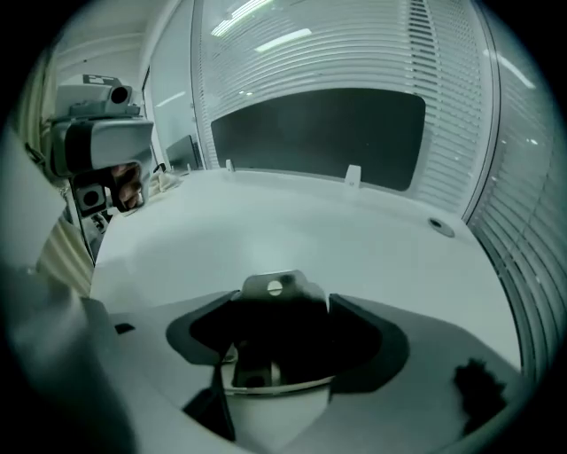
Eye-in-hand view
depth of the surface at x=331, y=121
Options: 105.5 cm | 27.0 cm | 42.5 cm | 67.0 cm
27.0 cm
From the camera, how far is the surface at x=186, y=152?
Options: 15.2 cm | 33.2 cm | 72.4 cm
72.4 cm
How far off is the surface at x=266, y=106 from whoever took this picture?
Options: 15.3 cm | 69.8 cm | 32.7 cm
32.7 cm
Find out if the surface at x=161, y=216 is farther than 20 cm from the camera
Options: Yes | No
Yes
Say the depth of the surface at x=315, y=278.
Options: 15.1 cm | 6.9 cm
15.1 cm
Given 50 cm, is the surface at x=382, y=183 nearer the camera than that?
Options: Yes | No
Yes
